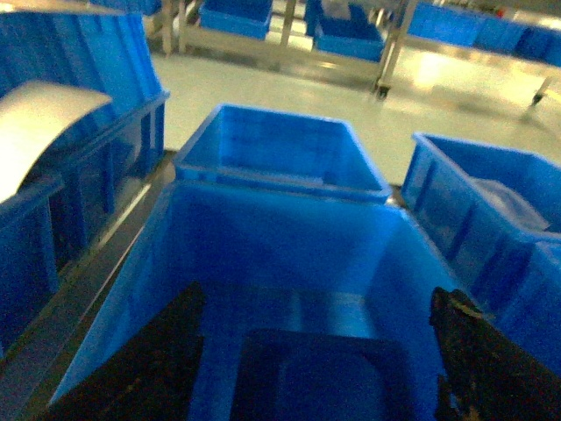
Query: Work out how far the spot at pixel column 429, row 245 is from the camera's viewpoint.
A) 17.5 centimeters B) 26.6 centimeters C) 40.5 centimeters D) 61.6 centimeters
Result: C)
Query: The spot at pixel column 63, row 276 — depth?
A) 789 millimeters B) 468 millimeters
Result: B)
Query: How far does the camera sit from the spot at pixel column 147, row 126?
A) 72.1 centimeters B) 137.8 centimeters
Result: A)
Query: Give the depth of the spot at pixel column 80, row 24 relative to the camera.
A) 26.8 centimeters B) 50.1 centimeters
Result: B)
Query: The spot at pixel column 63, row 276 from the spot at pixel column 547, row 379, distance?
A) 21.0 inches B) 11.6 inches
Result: A)
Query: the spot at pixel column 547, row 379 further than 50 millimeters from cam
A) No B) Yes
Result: B)
